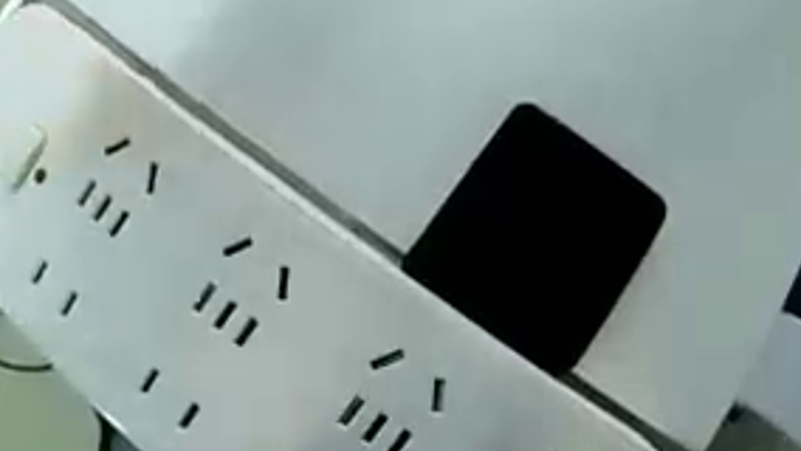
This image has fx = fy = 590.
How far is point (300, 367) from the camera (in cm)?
12.5
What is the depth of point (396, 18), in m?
0.156
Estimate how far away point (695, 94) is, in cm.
15.6
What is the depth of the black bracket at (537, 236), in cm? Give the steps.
Actual span ≈ 5.0 cm
Opposite edges: (461, 182), (620, 295)
Apparent span = √((620 - 461)² + (295 - 182)²) = 195 px
Depth = focal length × actual span / apparent span = 590 × 5.0 / 195 = 15.1 cm
